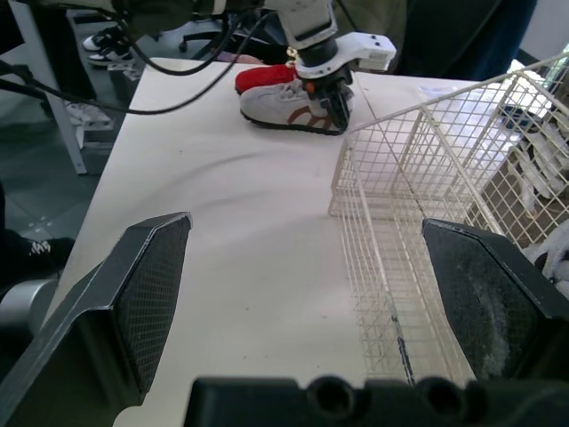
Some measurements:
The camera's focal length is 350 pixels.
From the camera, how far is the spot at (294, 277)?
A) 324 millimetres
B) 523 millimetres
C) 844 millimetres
A
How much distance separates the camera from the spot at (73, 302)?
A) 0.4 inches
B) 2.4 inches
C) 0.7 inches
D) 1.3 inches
B
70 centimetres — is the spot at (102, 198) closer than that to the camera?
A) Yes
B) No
A
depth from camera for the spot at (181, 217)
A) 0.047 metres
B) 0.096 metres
B
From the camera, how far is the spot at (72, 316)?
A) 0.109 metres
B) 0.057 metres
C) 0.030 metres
B
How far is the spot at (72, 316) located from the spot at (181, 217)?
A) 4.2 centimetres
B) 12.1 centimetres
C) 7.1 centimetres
A
